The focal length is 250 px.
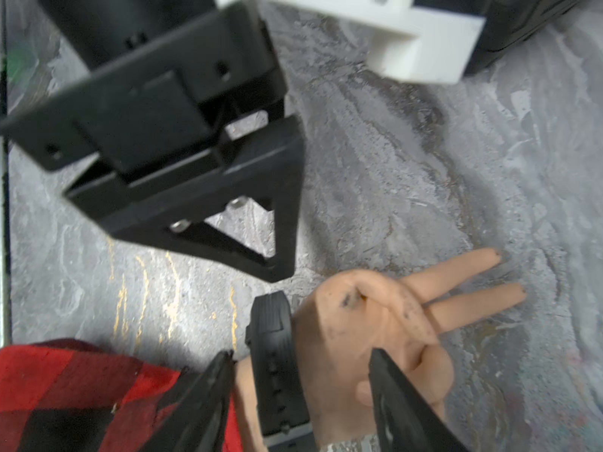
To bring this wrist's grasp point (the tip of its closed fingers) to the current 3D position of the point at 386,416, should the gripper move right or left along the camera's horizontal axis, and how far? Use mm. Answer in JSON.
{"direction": "right", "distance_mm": 26}

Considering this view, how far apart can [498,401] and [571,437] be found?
2.08 inches

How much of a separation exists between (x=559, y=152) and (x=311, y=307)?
0.284 meters

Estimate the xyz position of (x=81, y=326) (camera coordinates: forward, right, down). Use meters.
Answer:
(0.191, -0.164, 0.070)

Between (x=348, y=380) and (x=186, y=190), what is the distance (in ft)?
0.396

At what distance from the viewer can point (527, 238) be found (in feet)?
0.714

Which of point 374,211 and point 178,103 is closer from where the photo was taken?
point 178,103

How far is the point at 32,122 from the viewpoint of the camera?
0.205 feet

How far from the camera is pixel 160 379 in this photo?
171 mm

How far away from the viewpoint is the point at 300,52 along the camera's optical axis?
262 millimetres

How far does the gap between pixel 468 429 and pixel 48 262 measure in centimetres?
33.7

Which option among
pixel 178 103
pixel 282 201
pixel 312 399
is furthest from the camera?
pixel 312 399

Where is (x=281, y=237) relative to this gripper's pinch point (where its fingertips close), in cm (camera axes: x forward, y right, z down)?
(1.4, -1.0, -4.4)

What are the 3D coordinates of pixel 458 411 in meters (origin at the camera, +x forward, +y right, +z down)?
(0.182, 0.112, 0.124)

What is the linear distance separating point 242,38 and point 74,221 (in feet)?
0.771

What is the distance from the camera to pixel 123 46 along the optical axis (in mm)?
66

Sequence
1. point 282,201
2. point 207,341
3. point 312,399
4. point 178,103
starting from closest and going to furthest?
point 178,103, point 282,201, point 312,399, point 207,341

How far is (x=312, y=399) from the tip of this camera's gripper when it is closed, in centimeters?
5.2

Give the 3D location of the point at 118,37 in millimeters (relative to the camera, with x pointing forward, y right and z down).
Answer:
(65, -47, -46)

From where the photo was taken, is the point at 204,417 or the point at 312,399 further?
the point at 312,399

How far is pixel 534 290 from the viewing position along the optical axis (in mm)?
207

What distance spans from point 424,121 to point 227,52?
9.38 inches

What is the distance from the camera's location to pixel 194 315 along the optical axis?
193 millimetres

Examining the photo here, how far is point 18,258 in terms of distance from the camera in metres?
0.203

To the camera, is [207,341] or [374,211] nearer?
[207,341]

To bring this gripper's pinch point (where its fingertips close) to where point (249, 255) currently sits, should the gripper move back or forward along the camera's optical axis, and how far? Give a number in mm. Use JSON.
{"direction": "forward", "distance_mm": 24}

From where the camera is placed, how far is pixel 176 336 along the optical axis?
0.189m
